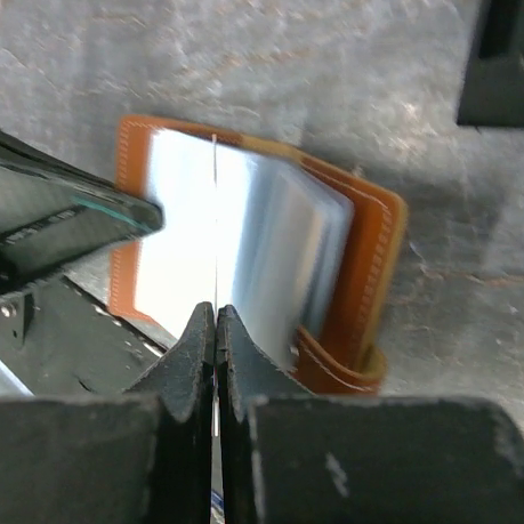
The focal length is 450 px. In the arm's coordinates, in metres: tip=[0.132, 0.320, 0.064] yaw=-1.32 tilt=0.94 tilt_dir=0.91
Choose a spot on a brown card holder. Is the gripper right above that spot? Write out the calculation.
Brown card holder: at (341, 362)
Going straight down, the gripper lands at: (262, 297)
Offset right in the picture ≈ 0.031 m
Offset up in the picture ≈ -0.019 m
Picture right, in the arm's axes = (cos(yaw), sin(yaw)) = (cos(-1.32), sin(-1.32)) = (0.248, -0.969)
Picture up, in the arm's axes = (-sin(yaw), cos(yaw)) = (0.969, 0.248)
Move = offset right × picture right + offset up × picture up = 0.031 × (0.248, -0.969) + (-0.019) × (0.969, 0.248) = (-0.011, -0.035) m
New position = tip + move = (0.132, 0.320) + (-0.011, -0.035) = (0.121, 0.285) m
Length of the move = √((-0.011)² + (-0.035)²) = 0.037 m
Lined up (within 0.02 m)? 0.037 ≥ 0.02, so no
